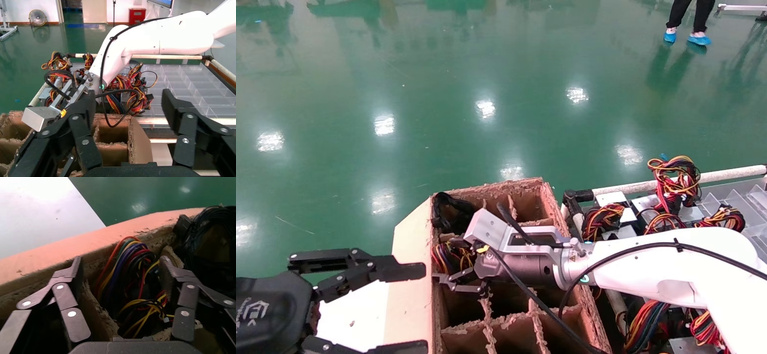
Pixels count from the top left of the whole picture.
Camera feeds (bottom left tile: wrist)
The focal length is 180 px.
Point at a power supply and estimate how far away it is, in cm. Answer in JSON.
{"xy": [135, 280], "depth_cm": 17.6}
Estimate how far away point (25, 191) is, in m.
0.628
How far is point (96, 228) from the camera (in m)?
0.551
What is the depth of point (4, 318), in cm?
15.3
